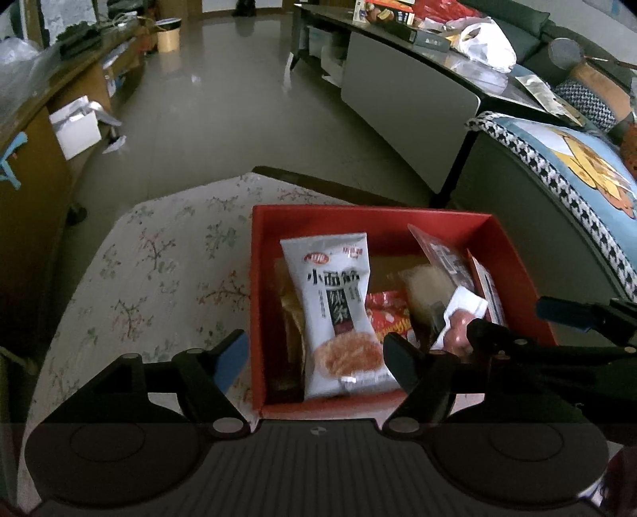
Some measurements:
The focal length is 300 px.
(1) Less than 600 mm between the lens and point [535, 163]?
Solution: Yes
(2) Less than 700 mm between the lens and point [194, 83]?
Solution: No
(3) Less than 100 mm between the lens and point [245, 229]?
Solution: No
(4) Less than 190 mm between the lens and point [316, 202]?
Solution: No
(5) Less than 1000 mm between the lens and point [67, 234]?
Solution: Yes
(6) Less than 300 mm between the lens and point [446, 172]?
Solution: No
